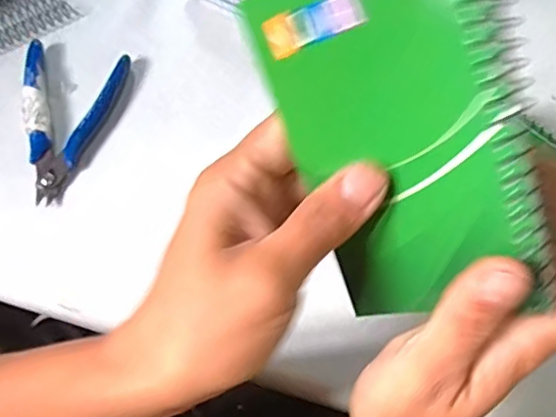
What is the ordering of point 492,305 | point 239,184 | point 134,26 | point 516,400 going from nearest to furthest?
point 492,305 < point 239,184 < point 516,400 < point 134,26

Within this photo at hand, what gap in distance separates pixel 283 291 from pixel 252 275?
0.012 meters

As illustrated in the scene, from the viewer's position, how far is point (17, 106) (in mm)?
407

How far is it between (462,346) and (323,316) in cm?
15.9

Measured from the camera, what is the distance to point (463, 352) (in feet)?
0.615

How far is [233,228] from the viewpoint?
19.9 centimetres

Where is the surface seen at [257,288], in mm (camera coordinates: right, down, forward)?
(-7, 27, 191)

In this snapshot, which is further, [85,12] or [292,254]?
[85,12]

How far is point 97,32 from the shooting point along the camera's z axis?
43.9 cm

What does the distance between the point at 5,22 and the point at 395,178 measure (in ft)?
1.203

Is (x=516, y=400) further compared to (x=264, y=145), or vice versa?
(x=516, y=400)

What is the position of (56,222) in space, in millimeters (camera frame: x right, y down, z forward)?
(-144, 9, 391)

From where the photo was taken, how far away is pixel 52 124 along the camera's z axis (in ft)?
1.331

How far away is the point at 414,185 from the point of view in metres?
0.200

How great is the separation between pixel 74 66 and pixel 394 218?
0.307 meters

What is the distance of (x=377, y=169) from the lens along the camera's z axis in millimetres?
200

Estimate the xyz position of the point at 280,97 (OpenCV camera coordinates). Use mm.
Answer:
(1, -39, 205)

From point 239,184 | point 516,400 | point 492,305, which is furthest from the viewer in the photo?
point 516,400

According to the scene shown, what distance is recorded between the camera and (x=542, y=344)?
189 mm

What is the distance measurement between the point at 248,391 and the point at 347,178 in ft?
1.216

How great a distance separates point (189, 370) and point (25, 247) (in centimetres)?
23.2

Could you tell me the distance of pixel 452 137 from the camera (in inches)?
7.45

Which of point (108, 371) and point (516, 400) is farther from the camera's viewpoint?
point (516, 400)
